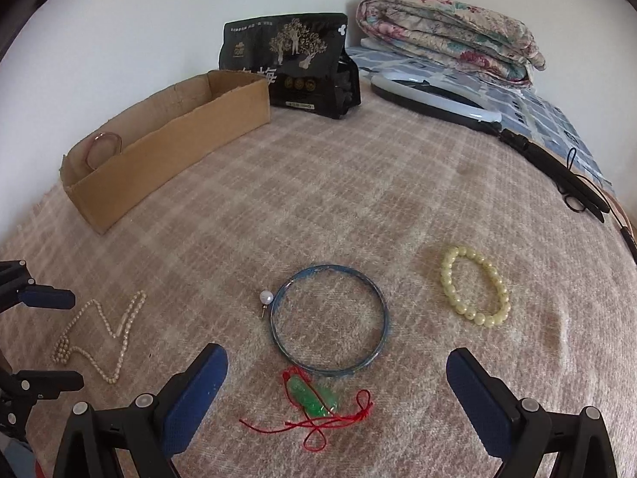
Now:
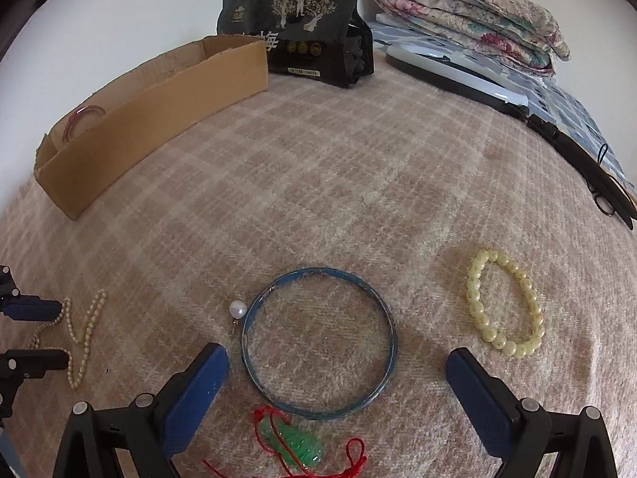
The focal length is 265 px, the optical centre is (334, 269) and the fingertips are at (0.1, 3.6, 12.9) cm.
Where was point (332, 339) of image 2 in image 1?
[340, 316]
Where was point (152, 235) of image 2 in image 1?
[185, 245]
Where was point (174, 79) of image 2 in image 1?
[188, 116]
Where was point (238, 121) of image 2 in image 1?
[247, 152]
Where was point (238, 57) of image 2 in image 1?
[244, 95]
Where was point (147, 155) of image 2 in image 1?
[168, 180]
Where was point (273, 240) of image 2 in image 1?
[290, 246]
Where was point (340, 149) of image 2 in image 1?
[336, 174]
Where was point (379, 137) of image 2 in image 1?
[367, 162]
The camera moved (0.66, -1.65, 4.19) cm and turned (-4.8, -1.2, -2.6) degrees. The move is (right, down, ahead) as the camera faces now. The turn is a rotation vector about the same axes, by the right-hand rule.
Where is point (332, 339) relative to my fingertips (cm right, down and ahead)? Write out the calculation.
Same point in image 1: (340, 316)
Lens distortion: small
Corrected for the turn = (340, 316) rotated by (4.8, 1.2, 2.6) degrees = (344, 294)
Shift in y = 294 - 339 = -45 px
Pixels from centre = 294 - 269 = 25 px
Depth = (focal length · move down - pixels from centre · move ahead) / shift = (265 · (-1.65) - 25 · 4.19) / (-45) = (-437.25 - 104.75) / (-45) = -542 / (-45) = 12.0 cm
Right of the camera = (x - centre x) · depth / focal length = (332 - 334) · 12.0 / 265 = -0.1 cm
Down from the camera = (y - centre y) · depth / focal length = (339 - 269) · 12.0 / 265 = 3.2 cm
From the fingertips = (right, down, depth) - fingertips = (-0.1, 3.2, 12.0) - (0.1, 3.6, 12.9) = (-0.2, -0.4, -0.9) cm
Between the fingers? yes
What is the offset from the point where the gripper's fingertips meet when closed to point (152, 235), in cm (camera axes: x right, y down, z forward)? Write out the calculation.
Same point in image 1: (185, 245)
Lens distortion: too large to triangulate
Estimated depth ≈ 13.9 cm
Right of the camera ≈ -11.7 cm
Down from the camera ≈ -2.2 cm
From the fingertips = (right, down, depth) - fingertips = (-11.7, -2.2, 13.9) - (0.1, 3.6, 12.9) = (-11.8, -5.8, 1.0) cm
Between the fingers? no
